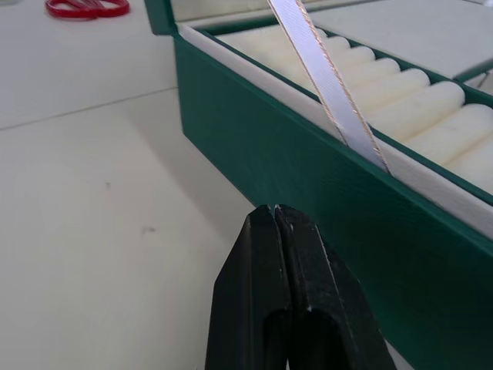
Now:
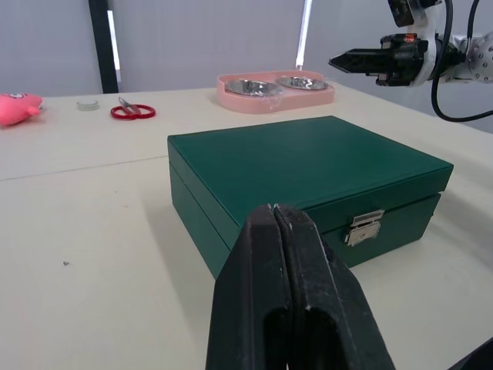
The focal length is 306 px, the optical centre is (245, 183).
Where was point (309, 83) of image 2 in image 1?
out of view
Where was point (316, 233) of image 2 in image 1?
on the gripper
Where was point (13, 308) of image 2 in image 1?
out of view
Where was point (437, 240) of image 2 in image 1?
out of view
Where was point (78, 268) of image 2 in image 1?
out of view
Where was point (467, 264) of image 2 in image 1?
out of view
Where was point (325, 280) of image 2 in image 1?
on the gripper
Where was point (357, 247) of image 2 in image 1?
out of view
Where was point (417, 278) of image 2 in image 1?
out of view
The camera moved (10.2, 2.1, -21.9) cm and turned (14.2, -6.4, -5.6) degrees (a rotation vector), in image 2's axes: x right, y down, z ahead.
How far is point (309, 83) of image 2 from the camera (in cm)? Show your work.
Match in image 1: out of view, so can't triangulate
Estimated depth: about 81.5 cm
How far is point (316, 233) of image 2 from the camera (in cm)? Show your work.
Match in image 1: it moves with the camera, so can't triangulate
Estimated depth: about 7.4 cm
